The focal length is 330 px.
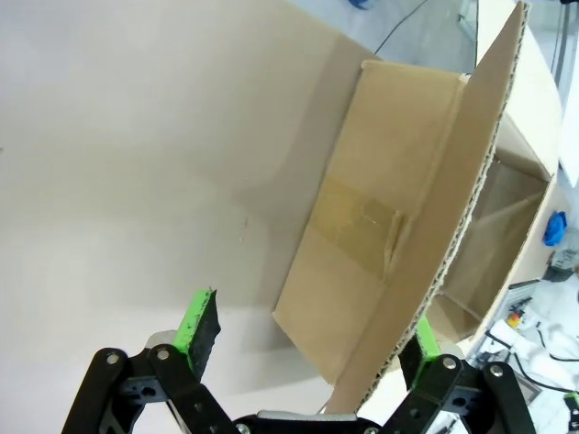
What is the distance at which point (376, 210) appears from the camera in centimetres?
23.3

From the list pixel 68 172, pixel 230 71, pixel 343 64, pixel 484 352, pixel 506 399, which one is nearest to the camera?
pixel 506 399

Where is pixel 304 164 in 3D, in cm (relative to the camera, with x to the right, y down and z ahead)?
(1.2, -4.4, 27.6)

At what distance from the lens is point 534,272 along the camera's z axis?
5.509 feet

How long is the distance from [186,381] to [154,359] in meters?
0.01

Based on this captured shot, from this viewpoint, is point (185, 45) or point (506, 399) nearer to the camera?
point (506, 399)

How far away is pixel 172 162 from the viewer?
21.8 cm

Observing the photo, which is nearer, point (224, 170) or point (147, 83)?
point (147, 83)

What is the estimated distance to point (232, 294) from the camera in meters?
0.29

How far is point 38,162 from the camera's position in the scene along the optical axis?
16.8cm

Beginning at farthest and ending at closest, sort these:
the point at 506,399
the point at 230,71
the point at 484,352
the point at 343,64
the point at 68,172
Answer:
the point at 484,352 → the point at 343,64 → the point at 230,71 → the point at 68,172 → the point at 506,399

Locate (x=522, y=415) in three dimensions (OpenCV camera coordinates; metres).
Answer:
(0.065, 0.055, 0.064)

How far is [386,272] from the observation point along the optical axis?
216mm

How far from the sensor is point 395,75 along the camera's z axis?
0.23m

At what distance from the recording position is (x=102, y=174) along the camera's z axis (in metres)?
0.20

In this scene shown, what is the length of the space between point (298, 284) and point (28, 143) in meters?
0.25

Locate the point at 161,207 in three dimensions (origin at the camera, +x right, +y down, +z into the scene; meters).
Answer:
(-0.091, -0.007, 0.227)

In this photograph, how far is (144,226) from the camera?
225 mm

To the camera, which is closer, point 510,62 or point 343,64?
point 510,62

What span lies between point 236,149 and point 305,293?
0.14 m

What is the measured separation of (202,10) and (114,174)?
0.406 ft

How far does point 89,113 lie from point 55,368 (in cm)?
21.9

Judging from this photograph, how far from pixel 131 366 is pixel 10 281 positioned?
18.0cm
